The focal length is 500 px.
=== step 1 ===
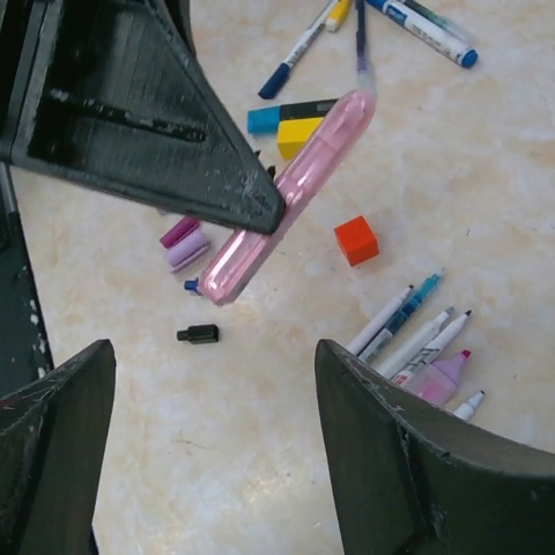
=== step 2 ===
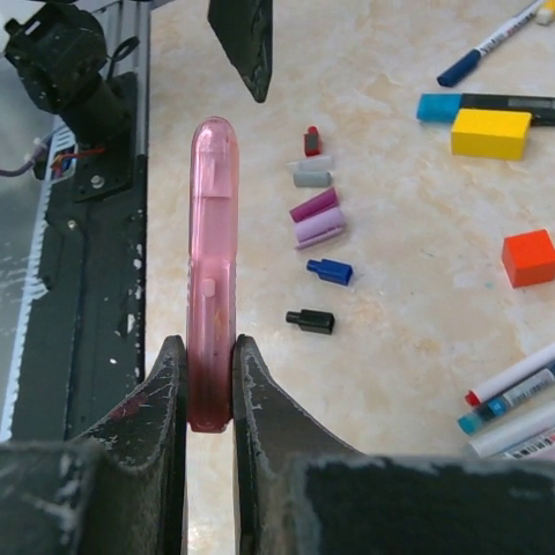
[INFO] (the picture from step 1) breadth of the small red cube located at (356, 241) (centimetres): 2.8
